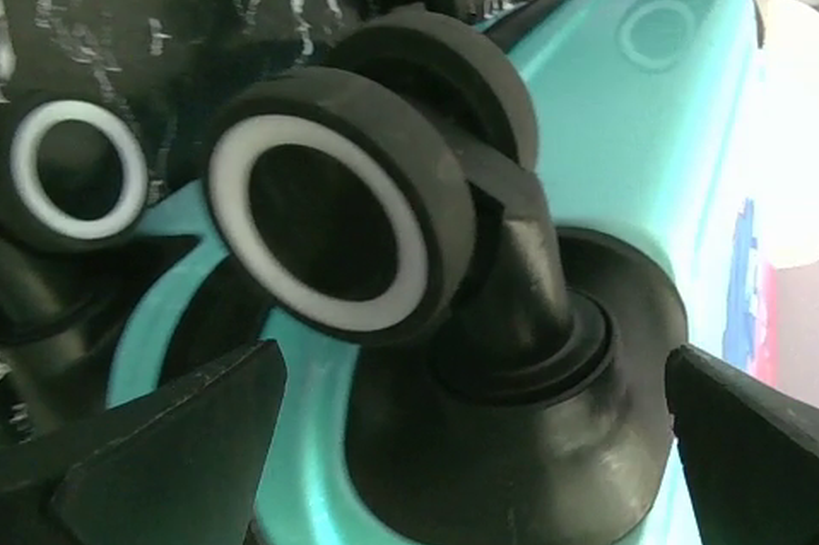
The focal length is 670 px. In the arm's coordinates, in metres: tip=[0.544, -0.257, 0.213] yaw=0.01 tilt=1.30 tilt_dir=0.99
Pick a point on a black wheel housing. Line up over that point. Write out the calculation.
Black wheel housing: at (527, 416)
Spot straight below the gripper: (469, 352)
Error right in the picture: about -0.003 m
Error up in the picture: about -0.013 m
Picture right, in the arm's axes = (cos(yaw), sin(yaw)) = (cos(0.01), sin(0.01)) = (1.000, 0.010)
Picture up, in the arm's axes = (-sin(yaw), cos(yaw)) = (-0.010, 1.000)
Move = error right * picture right + error up * picture up = -0.003 * (1.000, 0.010) + (-0.013) * (-0.010, 1.000) = (-0.003, -0.013) m
New position = tip + move = (0.544, -0.257) + (-0.003, -0.013) = (0.541, -0.270) m
Distance to move = sqrt((-0.003)^2 + (-0.013)^2) = 0.013 m
Lined up to begin with (within 0.02 m)? 0.013 < 0.02, so yes
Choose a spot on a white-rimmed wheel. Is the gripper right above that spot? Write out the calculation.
White-rimmed wheel: at (347, 217)
Spot straight below the gripper: (469, 352)
Error right in the picture: about -0.040 m
Error up in the picture: about 0.025 m
Picture right, in the arm's axes = (cos(yaw), sin(yaw)) = (cos(0.01), sin(0.01)) = (1.000, 0.010)
Picture up, in the arm's axes = (-sin(yaw), cos(yaw)) = (-0.010, 1.000)
Move = error right * picture right + error up * picture up = -0.040 * (1.000, 0.010) + 0.025 * (-0.010, 1.000) = (-0.040, 0.025) m
New position = tip + move = (0.544, -0.257) + (-0.040, 0.025) = (0.504, -0.232) m
Distance to move = sqrt((-0.040)^2 + 0.025^2) = 0.047 m
Lined up (within 0.02 m)? 0.047 >= 0.02, so no
